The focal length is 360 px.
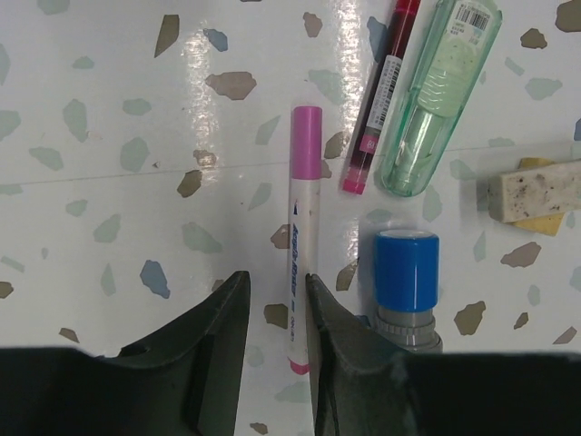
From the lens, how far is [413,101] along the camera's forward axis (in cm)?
14.8

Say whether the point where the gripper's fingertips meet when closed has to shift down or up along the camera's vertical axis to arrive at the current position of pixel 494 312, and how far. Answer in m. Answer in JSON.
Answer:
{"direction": "down", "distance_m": 0.023}

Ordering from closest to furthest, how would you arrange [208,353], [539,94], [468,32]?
[208,353], [468,32], [539,94]

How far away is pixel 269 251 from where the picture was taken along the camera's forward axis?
166 mm

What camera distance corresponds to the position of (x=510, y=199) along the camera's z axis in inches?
5.66

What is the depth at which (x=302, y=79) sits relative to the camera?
0.152 metres

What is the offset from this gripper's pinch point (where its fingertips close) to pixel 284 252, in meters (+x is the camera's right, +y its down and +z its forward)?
(0.003, -0.009, 0.018)

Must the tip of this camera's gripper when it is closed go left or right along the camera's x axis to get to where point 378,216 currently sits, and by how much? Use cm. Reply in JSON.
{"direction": "right", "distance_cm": 4.7}

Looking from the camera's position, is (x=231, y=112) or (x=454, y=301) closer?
(x=231, y=112)

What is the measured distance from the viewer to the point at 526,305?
0.597 feet

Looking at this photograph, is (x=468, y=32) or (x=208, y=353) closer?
(x=208, y=353)

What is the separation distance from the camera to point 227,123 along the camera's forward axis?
15.3cm

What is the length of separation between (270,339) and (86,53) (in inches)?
5.91

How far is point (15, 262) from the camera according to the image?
15.7 cm

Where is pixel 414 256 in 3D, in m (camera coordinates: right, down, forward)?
(0.048, 0.015, 0.145)

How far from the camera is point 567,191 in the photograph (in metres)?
0.145

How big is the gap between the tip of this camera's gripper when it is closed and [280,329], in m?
0.039

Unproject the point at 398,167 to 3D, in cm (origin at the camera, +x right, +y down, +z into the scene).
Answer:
(4.4, -2.3, 15.3)

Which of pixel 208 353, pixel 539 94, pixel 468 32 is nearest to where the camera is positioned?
pixel 208 353

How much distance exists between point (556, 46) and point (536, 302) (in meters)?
0.123

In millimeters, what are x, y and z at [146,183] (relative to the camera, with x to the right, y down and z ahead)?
(-66, -17, 155)

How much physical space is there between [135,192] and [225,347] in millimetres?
93

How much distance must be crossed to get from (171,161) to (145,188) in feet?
0.055

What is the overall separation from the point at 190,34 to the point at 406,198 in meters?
0.118

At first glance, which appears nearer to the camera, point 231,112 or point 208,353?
point 208,353

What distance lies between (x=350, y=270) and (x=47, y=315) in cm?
14.4

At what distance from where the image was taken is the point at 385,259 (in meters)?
0.151
